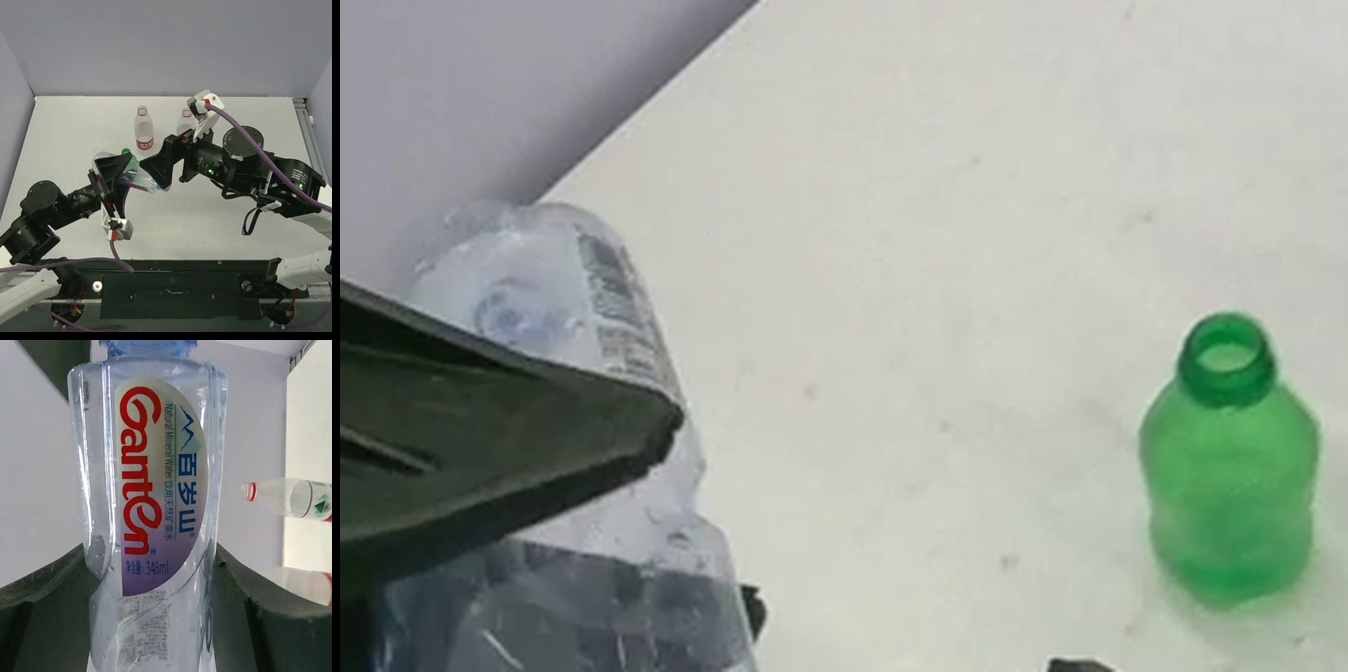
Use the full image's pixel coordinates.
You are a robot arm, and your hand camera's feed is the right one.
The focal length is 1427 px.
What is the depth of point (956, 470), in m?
0.655
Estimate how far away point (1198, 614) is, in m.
0.585
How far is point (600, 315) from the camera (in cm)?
24.8
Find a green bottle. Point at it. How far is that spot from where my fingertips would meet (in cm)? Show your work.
Where the fingertips would meet: at (640, 671), depth ≈ 14.9 cm
Green bottle: at (1228, 460), depth ≈ 48.3 cm
Ahead = object depth − fingertip depth = 48.3 − 14.9 = 33.4 cm
Right of the fingertips ≈ 19.3 cm
Down from the fingertips ≈ -3.0 cm
Total distance = √(ahead² + right² + down²) = √(33.4² + 19.3² + (-3.0)²) = 38.7 cm
